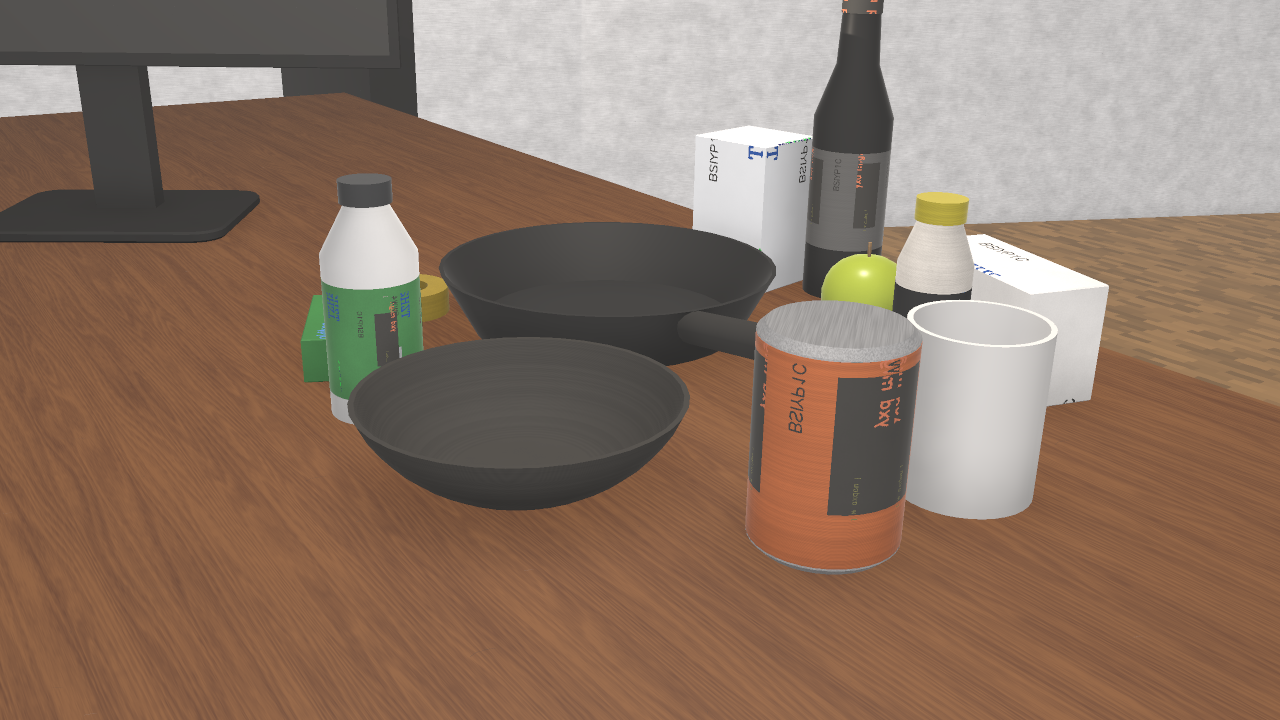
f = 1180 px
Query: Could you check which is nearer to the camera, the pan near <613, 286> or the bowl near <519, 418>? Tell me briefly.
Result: Looks like the bowl.
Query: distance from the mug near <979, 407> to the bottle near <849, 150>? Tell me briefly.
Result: About 14.1 inches apart.
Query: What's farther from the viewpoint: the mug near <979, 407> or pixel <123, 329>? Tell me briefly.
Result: I'd go with pixel <123, 329>.
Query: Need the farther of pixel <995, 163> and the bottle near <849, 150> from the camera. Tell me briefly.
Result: That's pixel <995, 163>.
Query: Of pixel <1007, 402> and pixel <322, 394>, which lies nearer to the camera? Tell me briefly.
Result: Pixel <1007, 402>, I think.
